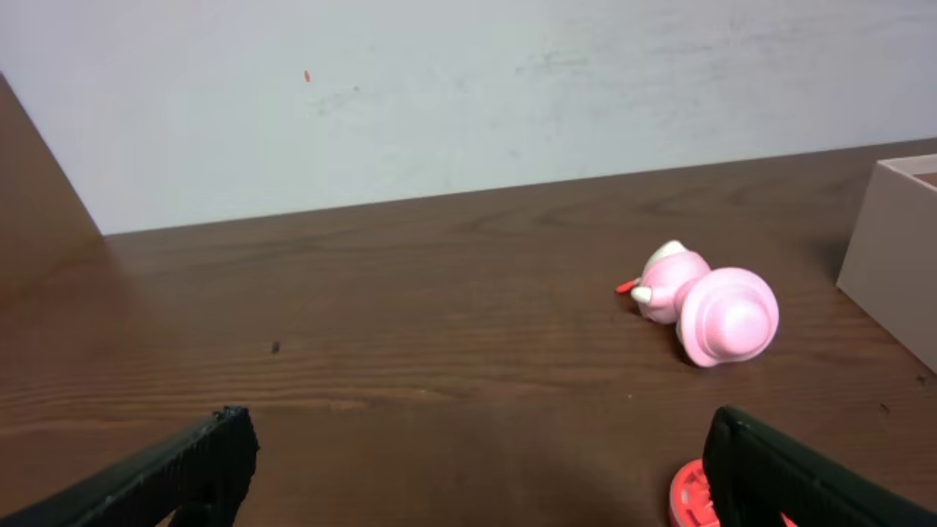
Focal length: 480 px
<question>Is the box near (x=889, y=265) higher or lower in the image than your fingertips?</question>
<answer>In the image, the box near (x=889, y=265) appears higher than the fingertips.</answer>
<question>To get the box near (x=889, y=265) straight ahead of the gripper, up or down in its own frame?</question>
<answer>To aim directly at the box near (x=889, y=265), the end effector must shift, in its own frame, down.</answer>
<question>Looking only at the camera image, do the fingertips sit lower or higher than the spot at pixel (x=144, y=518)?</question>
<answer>In the camera image, the fingertips appear higher than the spot at pixel (x=144, y=518).</answer>
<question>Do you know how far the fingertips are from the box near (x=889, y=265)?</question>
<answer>Around 36.8 cm to the box.</answer>
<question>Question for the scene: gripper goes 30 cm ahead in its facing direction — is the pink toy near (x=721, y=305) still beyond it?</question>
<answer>no</answer>
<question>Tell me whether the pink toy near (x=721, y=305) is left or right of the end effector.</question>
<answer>I'm going with right.</answer>
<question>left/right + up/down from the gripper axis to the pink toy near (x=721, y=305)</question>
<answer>The gripper should go 15.5 cm to the right and 8.0 cm down.</answer>
